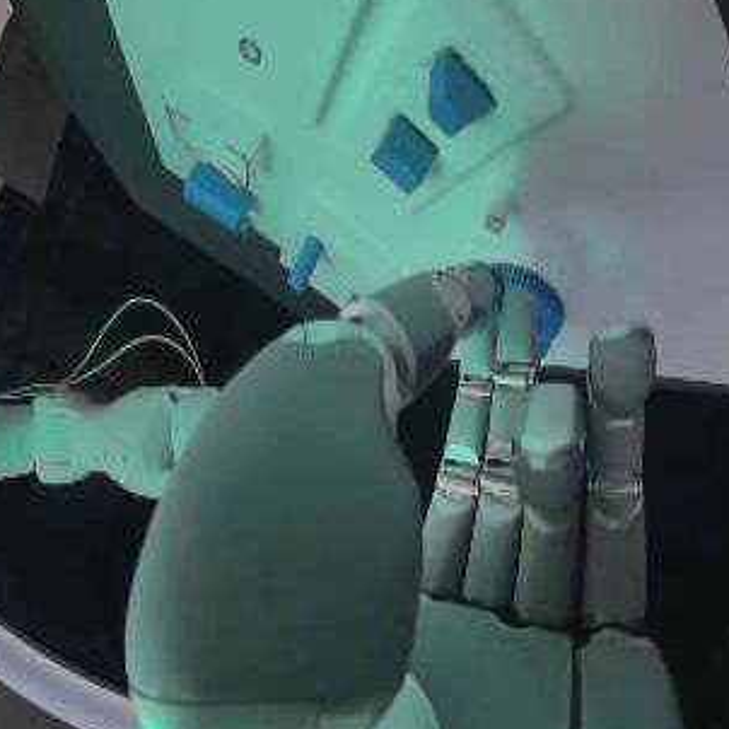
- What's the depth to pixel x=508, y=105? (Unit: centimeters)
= 9.2
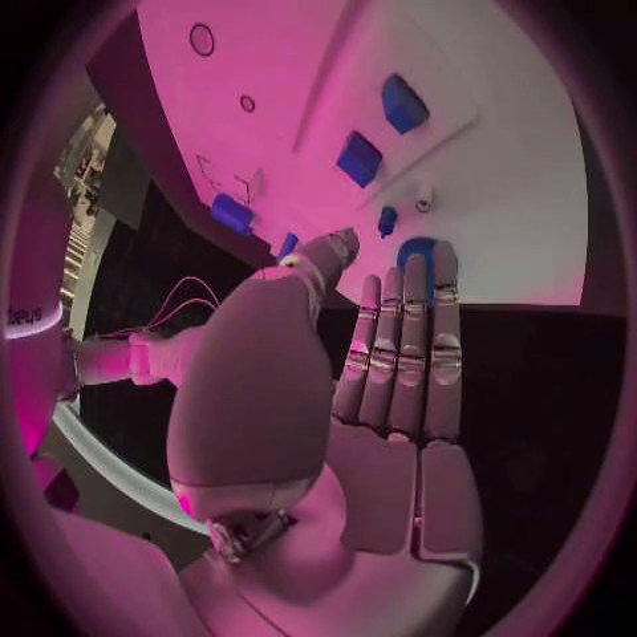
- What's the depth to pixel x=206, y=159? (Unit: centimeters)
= 13.3
